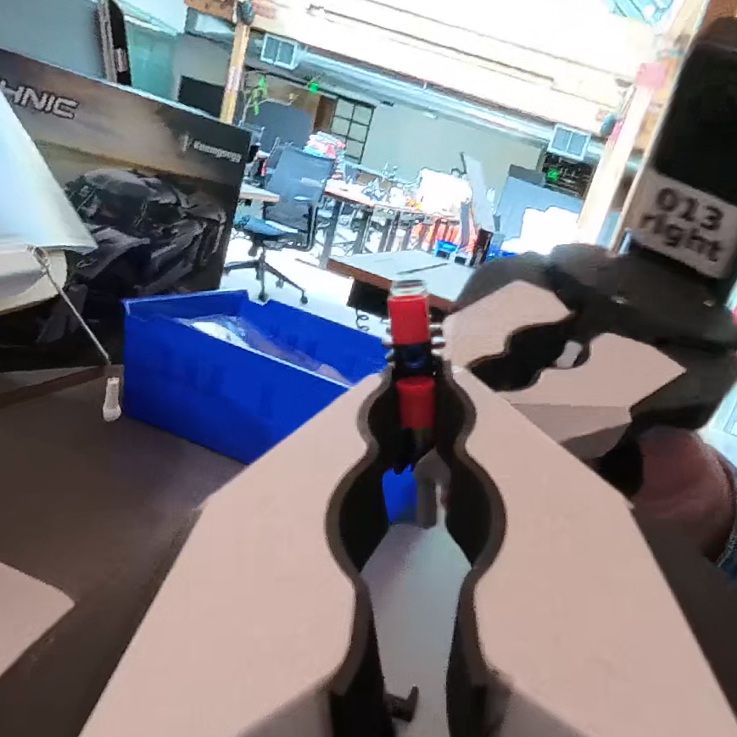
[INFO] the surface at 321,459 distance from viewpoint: 104 millimeters
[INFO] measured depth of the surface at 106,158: 646 millimeters
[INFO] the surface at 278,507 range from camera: 94 millimeters
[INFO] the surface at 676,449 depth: 256 millimeters
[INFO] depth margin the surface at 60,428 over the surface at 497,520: 476 millimeters
